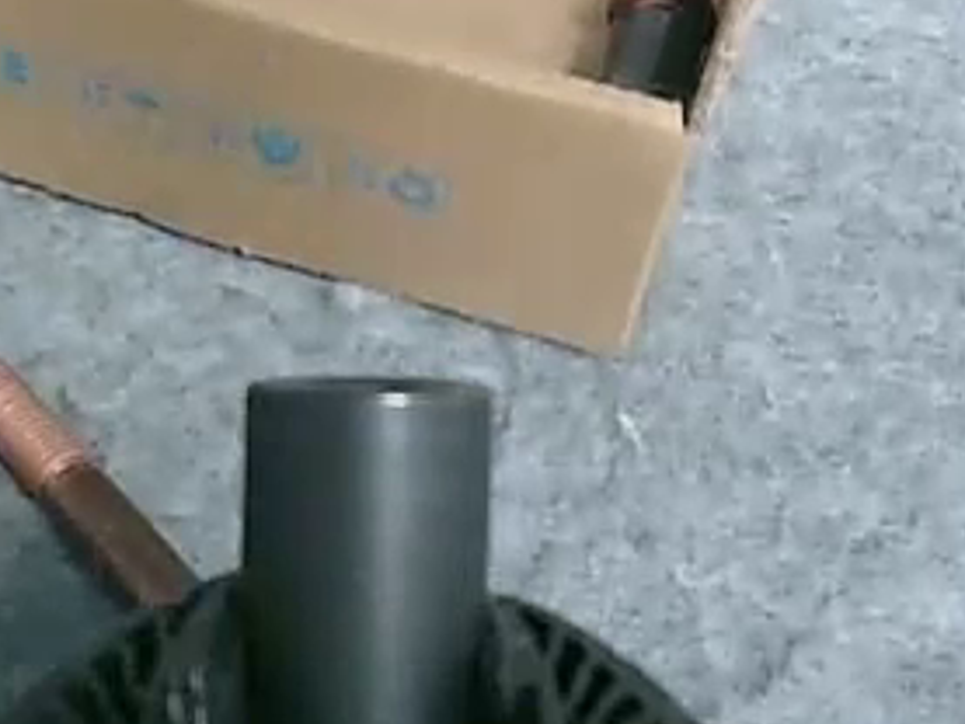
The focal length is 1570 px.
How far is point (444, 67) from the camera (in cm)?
22.4
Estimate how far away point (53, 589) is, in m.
0.219
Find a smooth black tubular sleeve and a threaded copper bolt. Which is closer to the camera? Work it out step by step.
Smooth black tubular sleeve: at (360, 583), depth: about 11.8 cm
Threaded copper bolt: at (43, 454), depth: about 22.7 cm
Depths: 11.8 < 22.7
Closer to the camera: smooth black tubular sleeve
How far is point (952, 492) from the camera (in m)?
0.245
